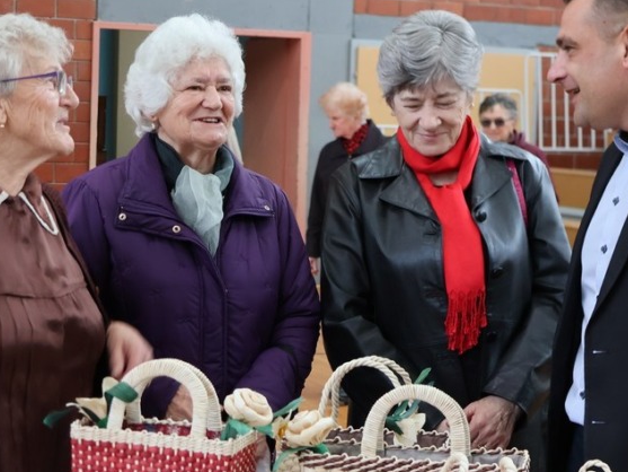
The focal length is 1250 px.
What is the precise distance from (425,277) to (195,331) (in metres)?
0.47

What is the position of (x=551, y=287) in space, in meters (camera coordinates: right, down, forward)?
(0.48, 0.10, 2.50)

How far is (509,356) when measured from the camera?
7.97ft

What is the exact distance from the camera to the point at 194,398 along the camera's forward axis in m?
1.70

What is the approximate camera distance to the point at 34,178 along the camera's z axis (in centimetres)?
206

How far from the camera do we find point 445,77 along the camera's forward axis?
2.40 m

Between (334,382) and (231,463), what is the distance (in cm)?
31

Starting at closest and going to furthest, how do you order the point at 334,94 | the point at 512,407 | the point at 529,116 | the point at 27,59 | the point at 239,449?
1. the point at 239,449
2. the point at 27,59
3. the point at 512,407
4. the point at 334,94
5. the point at 529,116

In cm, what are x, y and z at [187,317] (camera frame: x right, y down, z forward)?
(-23, 15, 225)

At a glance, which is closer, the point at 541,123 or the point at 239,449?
the point at 239,449

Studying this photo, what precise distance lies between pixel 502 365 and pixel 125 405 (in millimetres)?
928

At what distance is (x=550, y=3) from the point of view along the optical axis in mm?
8524

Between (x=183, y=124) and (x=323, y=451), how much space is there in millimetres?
827

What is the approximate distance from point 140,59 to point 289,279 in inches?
20.0

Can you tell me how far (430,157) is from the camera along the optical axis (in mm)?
2493

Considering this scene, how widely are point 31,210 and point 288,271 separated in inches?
22.1

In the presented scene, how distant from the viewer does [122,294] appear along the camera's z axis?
2280 millimetres

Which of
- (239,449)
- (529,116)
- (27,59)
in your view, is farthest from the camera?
(529,116)

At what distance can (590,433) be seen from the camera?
209cm

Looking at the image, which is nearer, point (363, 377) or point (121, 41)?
point (363, 377)

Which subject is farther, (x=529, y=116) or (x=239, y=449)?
(x=529, y=116)

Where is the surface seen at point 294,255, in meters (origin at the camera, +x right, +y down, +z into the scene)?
(-0.04, 0.04, 2.39)

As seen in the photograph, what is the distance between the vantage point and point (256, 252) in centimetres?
233
